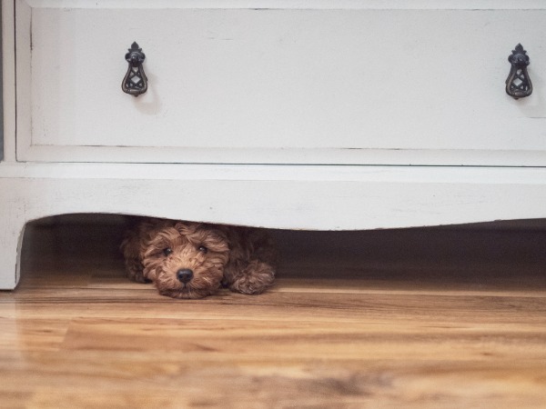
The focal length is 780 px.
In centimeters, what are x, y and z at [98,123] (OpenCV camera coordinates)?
(-27, -13, 120)

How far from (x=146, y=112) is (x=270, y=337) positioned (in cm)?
40

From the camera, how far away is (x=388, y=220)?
1.21m

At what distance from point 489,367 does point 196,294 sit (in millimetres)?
472

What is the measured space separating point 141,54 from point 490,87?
533 mm

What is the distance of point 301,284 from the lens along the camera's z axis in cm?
134

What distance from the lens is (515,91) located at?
117 centimetres

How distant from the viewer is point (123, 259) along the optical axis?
1467 mm

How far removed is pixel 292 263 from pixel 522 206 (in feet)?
1.48

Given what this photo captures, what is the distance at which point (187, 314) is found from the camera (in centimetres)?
116

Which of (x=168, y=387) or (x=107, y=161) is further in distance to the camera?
(x=107, y=161)

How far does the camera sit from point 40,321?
3.66 ft

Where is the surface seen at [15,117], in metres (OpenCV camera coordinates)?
(-0.40, -0.13, 1.20)

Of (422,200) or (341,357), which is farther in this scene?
(422,200)

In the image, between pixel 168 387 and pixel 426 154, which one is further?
pixel 426 154

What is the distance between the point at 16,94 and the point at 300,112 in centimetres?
44

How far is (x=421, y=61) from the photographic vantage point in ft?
3.92

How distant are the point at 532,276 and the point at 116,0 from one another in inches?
34.3

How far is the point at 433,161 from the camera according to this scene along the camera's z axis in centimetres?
123

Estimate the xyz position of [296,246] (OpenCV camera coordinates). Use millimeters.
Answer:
(48, 87, 1606)

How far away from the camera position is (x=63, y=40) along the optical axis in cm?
118
